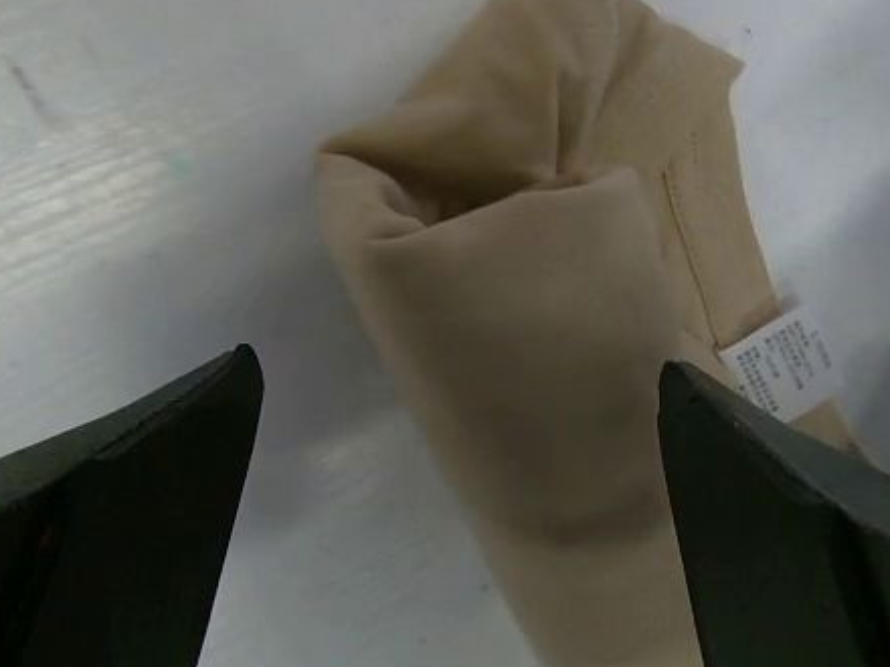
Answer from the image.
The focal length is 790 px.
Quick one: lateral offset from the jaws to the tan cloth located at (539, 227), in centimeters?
right 1.6 centimeters
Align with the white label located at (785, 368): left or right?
right
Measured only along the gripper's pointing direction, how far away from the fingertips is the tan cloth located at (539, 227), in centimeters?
3.1 centimeters
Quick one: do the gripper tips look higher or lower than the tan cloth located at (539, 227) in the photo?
lower
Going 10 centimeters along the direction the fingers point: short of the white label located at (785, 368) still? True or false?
false
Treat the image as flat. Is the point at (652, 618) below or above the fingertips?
below
